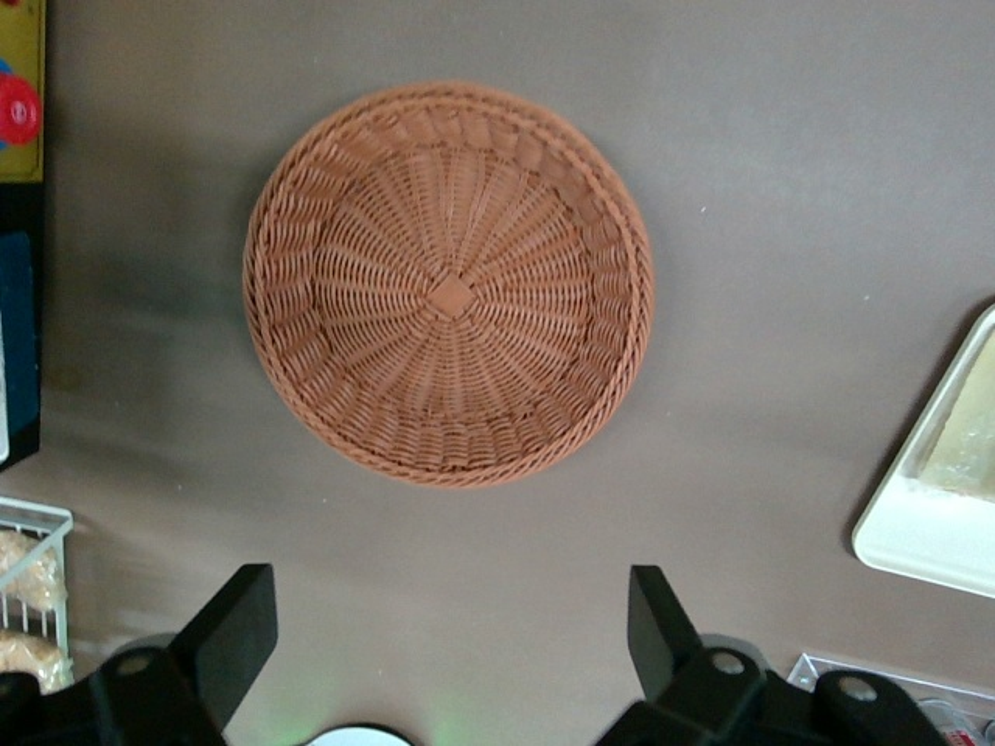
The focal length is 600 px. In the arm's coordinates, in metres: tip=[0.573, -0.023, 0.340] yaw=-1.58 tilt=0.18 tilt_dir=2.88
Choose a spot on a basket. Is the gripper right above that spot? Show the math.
Basket: at (446, 275)
Going straight down, the gripper lands at: (502, 308)
Gap right in the picture ≈ -0.042 m
Gap up in the picture ≈ 0.026 m
Picture right, in the arm's axes = (cos(yaw), sin(yaw)) = (cos(-1.58), sin(-1.58)) = (-0.009, -1.000)
Picture up, in the arm's axes = (-sin(yaw), cos(yaw)) = (1.000, -0.009)
Move = gap right × picture right + gap up × picture up = -0.042 × (-0.009, -1.000) + 0.026 × (1.000, -0.009) = (0.026, 0.042) m
Goal = tip + move = (0.573, -0.023) + (0.026, 0.042) = (0.599, 0.019) m
Length of the move = √(0.026² + 0.042²) = 0.049 m
Lined up (within 0.02 m)? 0.049 ≥ 0.02, so no
